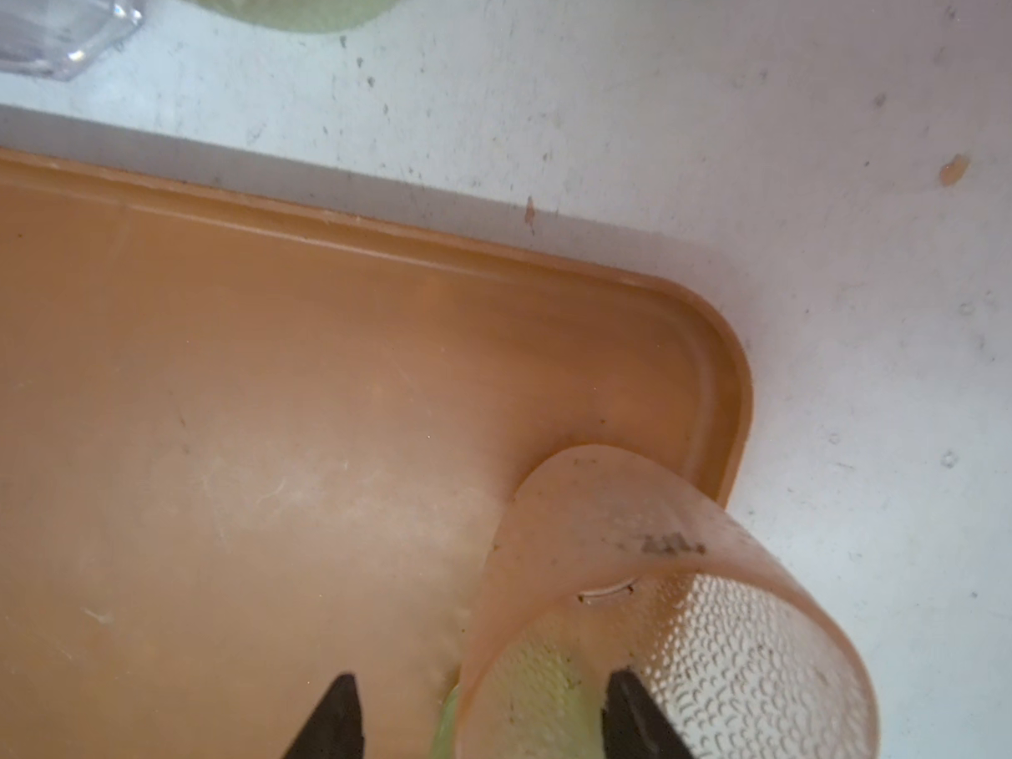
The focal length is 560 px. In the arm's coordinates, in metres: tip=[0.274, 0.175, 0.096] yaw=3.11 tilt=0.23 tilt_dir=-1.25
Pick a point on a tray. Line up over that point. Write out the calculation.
Tray: at (125, 440)
Where the gripper would land: (490, 491)
Gap right in the picture: about -0.113 m
Gap up in the picture: about 0.012 m
Picture right, in the arm's axes = (cos(yaw), sin(yaw)) = (cos(3.11), sin(3.11)) = (-1.000, 0.032)
Picture up, in the arm's axes = (-sin(yaw), cos(yaw)) = (-0.032, -1.000)
Move = gap right * picture right + gap up * picture up = -0.113 * (-1.000, 0.032) + 0.012 * (-0.032, -1.000) = (0.113, -0.016) m
New position = tip + move = (0.274, 0.175) + (0.113, -0.016) = (0.387, 0.159) m
Distance to move = sqrt(0.113^2 + (-0.016)^2) = 0.114 m
Lined up to begin with (within 0.02 m)? 0.114 >= 0.02, so no
